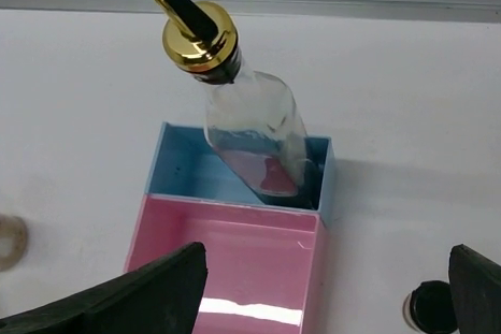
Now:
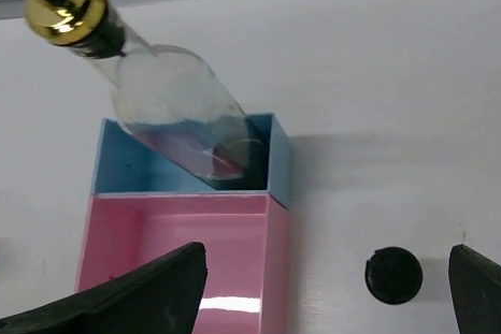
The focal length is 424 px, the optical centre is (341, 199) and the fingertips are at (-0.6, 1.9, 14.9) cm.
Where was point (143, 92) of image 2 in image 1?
[233, 112]
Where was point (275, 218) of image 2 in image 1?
[320, 237]
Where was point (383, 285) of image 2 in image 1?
[426, 316]
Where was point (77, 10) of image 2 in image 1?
[215, 44]
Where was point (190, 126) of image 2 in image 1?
[261, 142]
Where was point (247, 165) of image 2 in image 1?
[302, 185]
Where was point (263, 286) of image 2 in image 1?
[306, 301]
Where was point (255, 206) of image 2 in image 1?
[304, 224]
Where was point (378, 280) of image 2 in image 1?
[422, 311]
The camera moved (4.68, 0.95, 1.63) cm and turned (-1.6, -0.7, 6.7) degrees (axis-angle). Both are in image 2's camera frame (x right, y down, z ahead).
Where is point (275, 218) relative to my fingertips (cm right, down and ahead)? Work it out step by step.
Same point in image 1: (320, 237)
Lens distortion: small
With the camera's turn undone = (320, 237) rotated by (1.6, 0.7, -6.7) degrees = (329, 227)
Shift in x = 329 - 275 = 54 px
Pixels from centre = 329 - 341 = -12 px
Depth = (focal length * move right - pixels from centre * move ahead) / shift = (424 * 4.68 - (-12) * 1.63) / 54 = (1984.32 - (-19.56)) / 54 = 2003.88 / 54 = 37.1 cm
Right of the camera = (x - centre x) * depth / focal length = (275 - 341) * 37.1 / 424 = -5.8 cm
Down from the camera = (y - centre y) * depth / focal length = (218 - 199) * 37.1 / 424 = 1.7 cm
From the fingertips = (right, down, depth) - fingertips = (-5.8, 1.7, 37.1) - (-0.6, 1.9, 14.9) = (-5.2, -0.2, 22.2) cm
Between the fingers? no
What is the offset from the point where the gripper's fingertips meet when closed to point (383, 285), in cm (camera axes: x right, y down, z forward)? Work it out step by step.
Same point in image 1: (426, 316)
Lens distortion: small
With the camera's turn undone = (426, 316) rotated by (1.6, 0.7, -6.7) degrees = (443, 293)
Shift in x = 443 - 383 = 60 px
Pixels from centre = 443 - 341 = 102 px
Depth = (focal length * move right - pixels from centre * move ahead) / shift = (424 * 4.68 - 102 * 1.63) / 60 = (1984.32 - 166.26) / 60 = 1818.06 / 60 = 30.3 cm
Right of the camera = (x - centre x) * depth / focal length = (383 - 341) * 30.3 / 424 = 3.0 cm
Down from the camera = (y - centre y) * depth / focal length = (285 - 199) * 30.3 / 424 = 6.1 cm
From the fingertips = (right, down, depth) - fingertips = (3.0, 6.1, 30.3) - (-0.6, 1.9, 14.9) = (3.6, 4.2, 15.4) cm
Between the fingers? no
